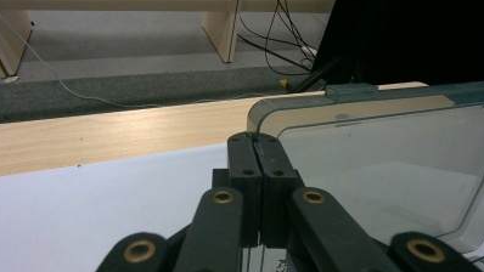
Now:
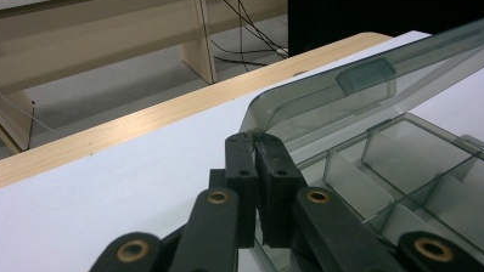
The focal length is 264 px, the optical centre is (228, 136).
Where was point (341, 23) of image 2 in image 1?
[380, 46]
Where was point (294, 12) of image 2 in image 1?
[337, 18]
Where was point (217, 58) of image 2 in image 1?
[239, 37]
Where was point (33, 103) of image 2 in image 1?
[32, 25]
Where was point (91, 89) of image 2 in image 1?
[99, 28]
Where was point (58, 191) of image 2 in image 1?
[25, 213]
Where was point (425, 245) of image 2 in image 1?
on the gripper
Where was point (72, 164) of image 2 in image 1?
[52, 173]
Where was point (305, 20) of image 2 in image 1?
[346, 30]
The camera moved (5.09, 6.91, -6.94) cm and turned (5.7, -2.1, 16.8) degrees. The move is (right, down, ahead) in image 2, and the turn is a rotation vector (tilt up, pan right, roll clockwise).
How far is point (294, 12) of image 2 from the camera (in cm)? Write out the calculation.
Same point in image 1: (337, 18)
Lens distortion: small
With the camera's turn undone = (337, 18) rotated by (-5.7, 2.1, -16.8) degrees = (309, 20)
Disparity in x = 309 - 294 = 15 px
Pixels from centre = 309 - 228 = 81 px
Depth = (focal length × move right - pixels from centre × move ahead) / disparity = (264 × 5.09 - 81 × (-6.94)) / 15 = (1343.76 - (-562.14)) / 15 = 1905.9 / 15 = 127.1 cm
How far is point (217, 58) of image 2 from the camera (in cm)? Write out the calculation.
Same point in image 1: (239, 37)
Lens distortion: small
With the camera's turn undone = (239, 37) rotated by (-5.7, 2.1, -16.8) degrees = (224, 65)
Disparity in x = 224 - 217 = 7 px, too small to triangulate
Depth ≈ 210.1 cm
